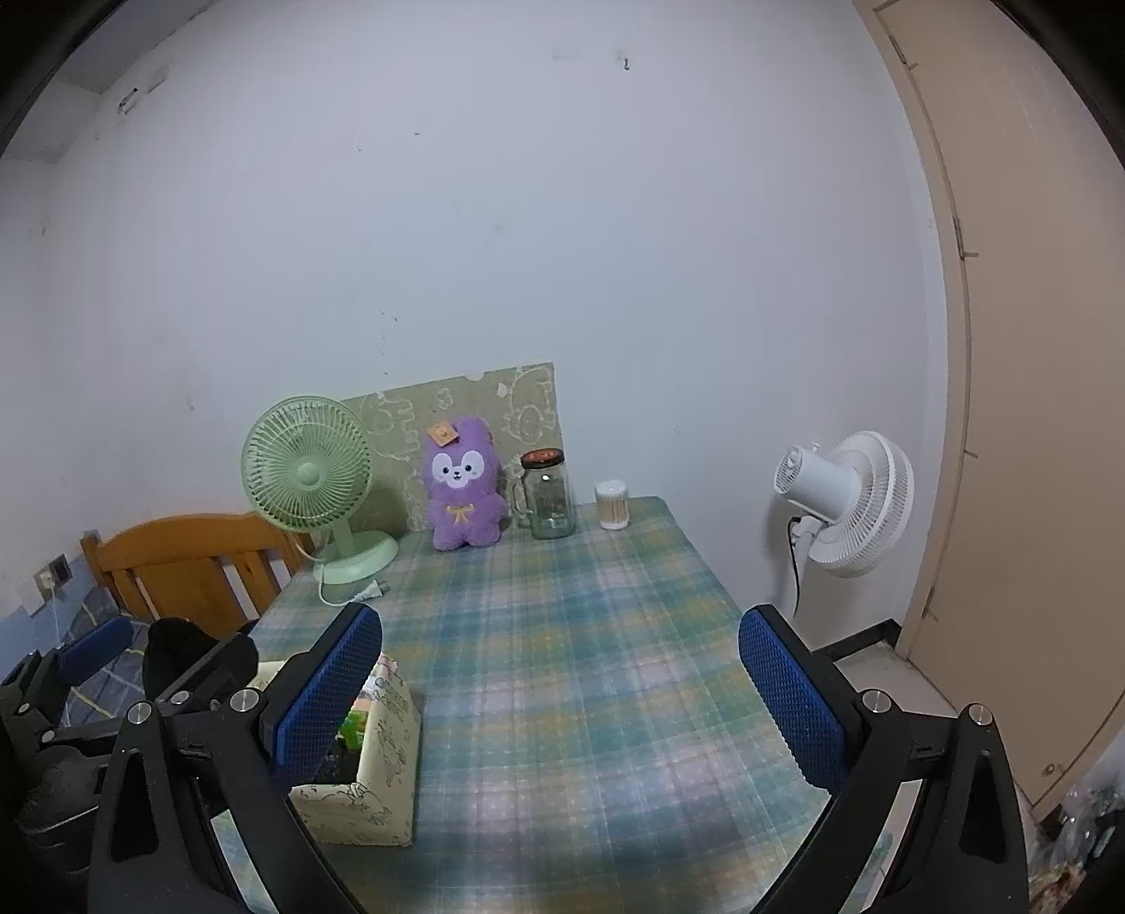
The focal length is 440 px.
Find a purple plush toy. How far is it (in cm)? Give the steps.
Position in the image: (463, 471)
Endpoints: (454, 421), (471, 544)
Apparent size = √((471 − 454)² + (544 − 421)²) = 124 px
Real size ≈ 22.1 cm
Depth = focal length × real size ÷ apparent size = 440 × 22.1 ÷ 124 = 78.4 cm
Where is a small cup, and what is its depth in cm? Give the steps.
Position in the image: (611, 493)
Endpoints: (610, 480), (614, 529)
Apparent size = √((614 − 610)² + (529 − 480)²) = 49 px
Real size ≈ 8.5 cm
Depth = focal length × real size ÷ apparent size = 440 × 8.5 ÷ 49 = 76.3 cm
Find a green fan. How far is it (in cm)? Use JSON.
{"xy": [306, 455], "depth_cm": 56.3}
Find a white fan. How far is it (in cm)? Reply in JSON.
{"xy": [857, 493], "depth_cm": 66.7}
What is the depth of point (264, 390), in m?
0.710
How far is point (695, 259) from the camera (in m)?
0.709
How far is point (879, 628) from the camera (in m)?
1.117
